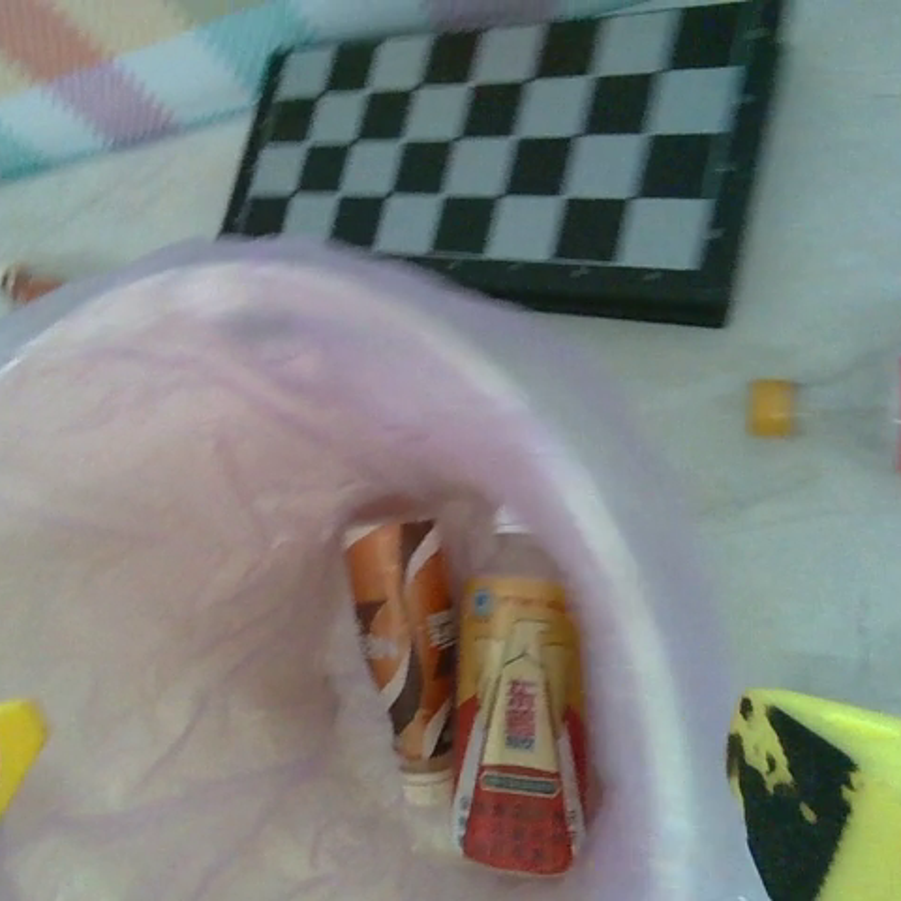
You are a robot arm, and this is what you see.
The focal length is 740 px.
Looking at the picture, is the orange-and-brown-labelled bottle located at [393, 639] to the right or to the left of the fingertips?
right
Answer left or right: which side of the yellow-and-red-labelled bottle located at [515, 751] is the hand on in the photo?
left
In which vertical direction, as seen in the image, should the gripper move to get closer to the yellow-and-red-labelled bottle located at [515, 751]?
down
